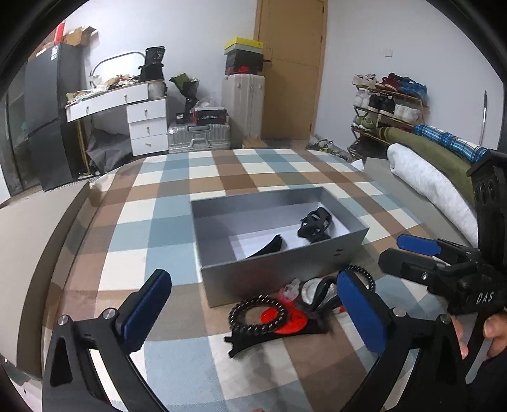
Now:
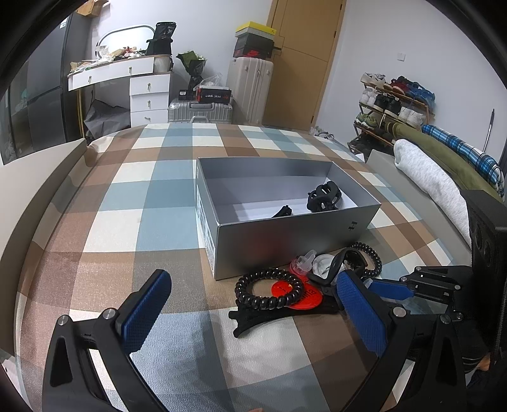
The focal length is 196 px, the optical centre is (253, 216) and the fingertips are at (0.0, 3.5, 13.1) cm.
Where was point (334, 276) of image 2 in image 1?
[320, 302]
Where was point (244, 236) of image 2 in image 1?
[230, 275]
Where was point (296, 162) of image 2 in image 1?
[286, 192]
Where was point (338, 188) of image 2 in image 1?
[329, 213]
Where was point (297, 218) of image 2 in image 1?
[282, 254]
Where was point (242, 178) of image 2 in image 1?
[234, 213]
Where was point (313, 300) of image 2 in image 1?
[298, 325]
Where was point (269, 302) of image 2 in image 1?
[256, 329]
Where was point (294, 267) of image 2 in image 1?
[282, 295]
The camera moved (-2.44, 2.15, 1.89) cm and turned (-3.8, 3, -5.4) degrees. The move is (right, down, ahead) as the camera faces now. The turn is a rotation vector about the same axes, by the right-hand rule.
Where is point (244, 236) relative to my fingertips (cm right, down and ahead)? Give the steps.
Match in image 1: (230, 275)
Lens distortion: small
With the camera's turn undone = (230, 275) rotated by (3.8, -3, 5.4) degrees = (215, 259)
Parallax in x = 215 - 244 = -29 px
Pixels from centre = 215 - 253 = -38 px
Depth = (focal length · move right - pixels from centre · move ahead) / parallax = (196 · (-2.44) - (-38) · 1.89) / (-29) = (-478.24 - (-71.82)) / (-29) = -406.42 / (-29) = 14.0 cm
Right of the camera = (x - centre x) · depth / focal length = (244 - 253) · 14.0 / 196 = -0.6 cm
Down from the camera = (y - centre y) · depth / focal length = (236 - 216) · 14.0 / 196 = 1.4 cm
Offset = (right, down, depth) - fingertips = (-0.6, 1.4, 14.0) - (0.0, 3.5, 13.1) = (-0.6, -2.1, 0.9) cm
Would the fingertips close on that exact spot? maybe
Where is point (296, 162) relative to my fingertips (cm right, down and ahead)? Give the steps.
Match in image 1: (286, 192)
Lens distortion: too large to triangulate
Depth ≈ 22.7 cm
Right of the camera ≈ 5.2 cm
Down from the camera ≈ -6.6 cm
Offset = (right, down, depth) - fingertips = (5.2, -6.6, 22.7) - (0.0, 3.5, 13.1) = (5.2, -10.1, 9.6) cm
Would the fingertips close on that exact spot? no
